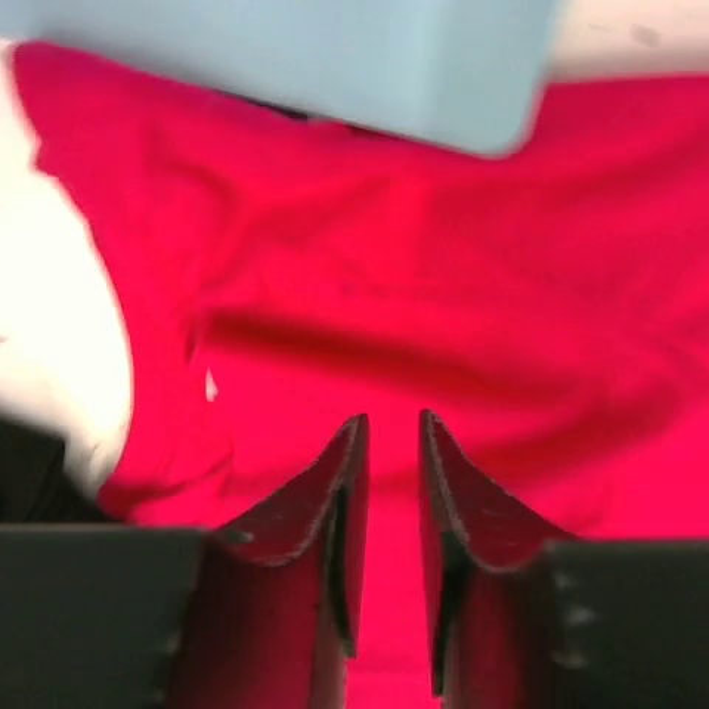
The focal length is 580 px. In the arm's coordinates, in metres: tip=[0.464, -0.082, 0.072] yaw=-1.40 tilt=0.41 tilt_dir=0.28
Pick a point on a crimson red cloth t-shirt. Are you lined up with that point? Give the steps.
Crimson red cloth t-shirt: pixel (621, 303)
Going straight down, the gripper lands at: (402, 324)
Gap right in the picture ≈ 0.076 m
Gap up in the picture ≈ 0.009 m
Picture right, in the arm's axes = (cos(yaw), sin(yaw)) = (cos(-1.40), sin(-1.40)) = (0.170, -0.985)
Picture up, in the arm's axes = (-sin(yaw), cos(yaw)) = (0.985, 0.170)
Move = gap right × picture right + gap up × picture up = 0.076 × (0.170, -0.985) + 0.009 × (0.985, 0.170) = (0.022, -0.073) m
Target = tip + move = (0.464, -0.082) + (0.022, -0.073) = (0.486, -0.155) m
Distance to move = √(0.022² + (-0.073)²) = 0.076 m
Lined up (within 0.02 m)? 0.076 ≥ 0.02, so no
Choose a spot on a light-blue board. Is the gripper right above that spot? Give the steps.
Light-blue board: pixel (443, 73)
Going straight down, the gripper lands at: (402, 324)
Gap right in the picture ≈ 0.012 m
Gap up in the picture ≈ 0.081 m
Picture right, in the arm's axes = (cos(yaw), sin(yaw)) = (cos(-1.40), sin(-1.40)) = (0.170, -0.985)
Picture up, in the arm's axes = (-sin(yaw), cos(yaw)) = (0.985, 0.170)
Move = gap right × picture right + gap up × picture up = 0.012 × (0.170, -0.985) + 0.081 × (0.985, 0.170) = (0.082, 0.002) m
Target = tip + move = (0.464, -0.082) + (0.082, 0.002) = (0.546, -0.080) m
Distance to move = √(0.082² + 0.002²) = 0.082 m
Lined up (within 0.02 m)? 0.082 ≥ 0.02, so no
